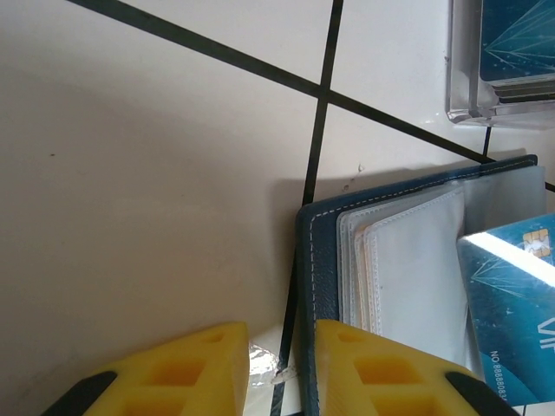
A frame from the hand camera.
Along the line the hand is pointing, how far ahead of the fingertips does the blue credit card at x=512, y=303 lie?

3.2 cm

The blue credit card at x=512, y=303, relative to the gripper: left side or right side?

right

